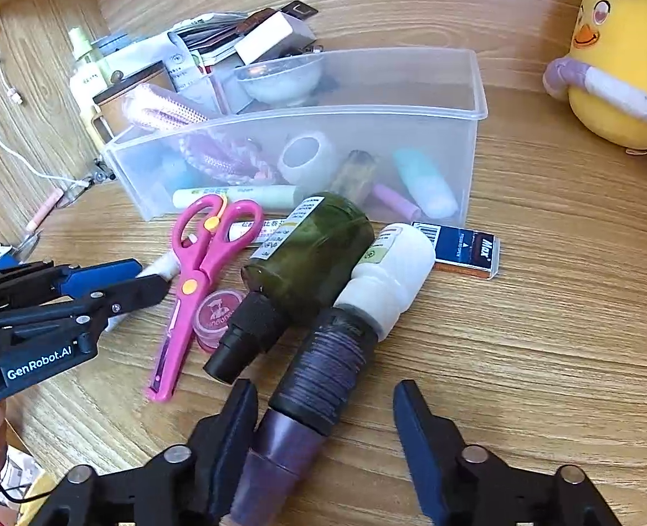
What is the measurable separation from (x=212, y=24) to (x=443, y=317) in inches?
15.25

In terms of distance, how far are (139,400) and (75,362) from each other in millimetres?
45

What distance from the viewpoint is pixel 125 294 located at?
164mm

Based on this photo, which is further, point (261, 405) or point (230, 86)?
point (230, 86)

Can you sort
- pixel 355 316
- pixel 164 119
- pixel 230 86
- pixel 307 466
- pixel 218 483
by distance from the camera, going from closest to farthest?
1. pixel 218 483
2. pixel 307 466
3. pixel 355 316
4. pixel 164 119
5. pixel 230 86

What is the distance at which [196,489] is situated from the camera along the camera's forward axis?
6.2 centimetres

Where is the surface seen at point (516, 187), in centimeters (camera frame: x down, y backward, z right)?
(-5.5, -20.4, 13.0)

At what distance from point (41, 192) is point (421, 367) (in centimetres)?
54.0

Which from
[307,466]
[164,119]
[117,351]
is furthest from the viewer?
[164,119]

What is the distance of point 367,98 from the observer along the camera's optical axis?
0.956 ft

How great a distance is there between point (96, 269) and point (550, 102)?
46.6cm

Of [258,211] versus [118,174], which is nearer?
[258,211]

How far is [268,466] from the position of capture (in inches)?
3.78

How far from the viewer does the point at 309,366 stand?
0.115 m

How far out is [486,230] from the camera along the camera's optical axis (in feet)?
0.593

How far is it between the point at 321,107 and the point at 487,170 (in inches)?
5.35

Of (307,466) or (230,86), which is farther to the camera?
(230,86)

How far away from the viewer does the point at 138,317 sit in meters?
0.188

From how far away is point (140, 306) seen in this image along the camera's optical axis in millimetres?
176

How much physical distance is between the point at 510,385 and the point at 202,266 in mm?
162

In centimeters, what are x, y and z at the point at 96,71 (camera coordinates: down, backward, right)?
(-24.6, -30.4, -27.3)

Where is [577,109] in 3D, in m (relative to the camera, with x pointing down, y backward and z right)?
(-0.154, -0.234, 0.235)

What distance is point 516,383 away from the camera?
0.117m
